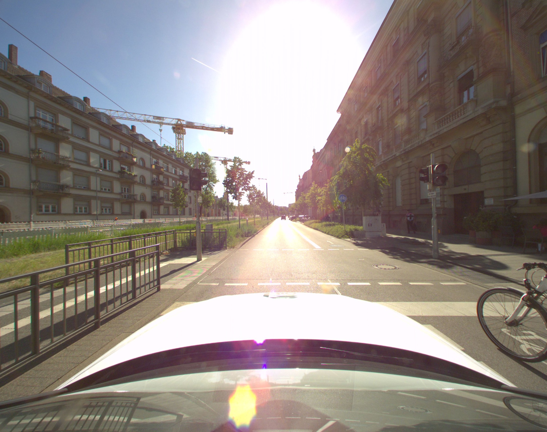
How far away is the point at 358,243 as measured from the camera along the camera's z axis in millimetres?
11339

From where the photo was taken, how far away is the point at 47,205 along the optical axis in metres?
22.2

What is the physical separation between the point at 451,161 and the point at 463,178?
1.28 meters

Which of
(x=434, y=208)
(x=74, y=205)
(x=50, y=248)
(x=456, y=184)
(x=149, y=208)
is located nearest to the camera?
(x=50, y=248)

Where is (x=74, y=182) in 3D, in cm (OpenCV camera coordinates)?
(-2488, -386, 2513)

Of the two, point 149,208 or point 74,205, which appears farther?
point 149,208

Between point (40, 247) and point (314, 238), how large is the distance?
1525 centimetres

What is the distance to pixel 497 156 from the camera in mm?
9664

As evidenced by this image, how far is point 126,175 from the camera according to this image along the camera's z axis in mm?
32311

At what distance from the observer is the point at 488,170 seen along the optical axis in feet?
33.3

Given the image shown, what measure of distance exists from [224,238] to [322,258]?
575 centimetres

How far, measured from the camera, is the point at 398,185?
18.8 metres

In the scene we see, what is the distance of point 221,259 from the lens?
7296 millimetres

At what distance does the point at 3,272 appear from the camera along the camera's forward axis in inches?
244

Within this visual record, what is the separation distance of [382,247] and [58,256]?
48.2 ft

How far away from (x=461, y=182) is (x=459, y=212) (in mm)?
1826

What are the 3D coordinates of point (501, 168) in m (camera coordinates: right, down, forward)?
(10.43, -2.13, 9.53)

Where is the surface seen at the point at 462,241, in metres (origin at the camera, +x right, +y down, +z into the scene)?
(9.09, 1.29, 10.04)

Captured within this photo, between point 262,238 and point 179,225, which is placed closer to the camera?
point 262,238

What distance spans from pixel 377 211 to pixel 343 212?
14339mm

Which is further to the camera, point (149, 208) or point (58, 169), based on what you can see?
point (149, 208)

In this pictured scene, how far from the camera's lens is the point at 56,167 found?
2288 centimetres

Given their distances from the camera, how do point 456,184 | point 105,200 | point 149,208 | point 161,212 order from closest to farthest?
1. point 456,184
2. point 105,200
3. point 149,208
4. point 161,212
